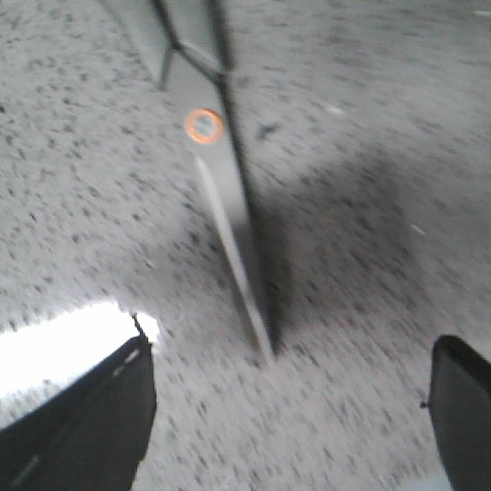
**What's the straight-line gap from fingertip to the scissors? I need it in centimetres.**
around 10.9 centimeters

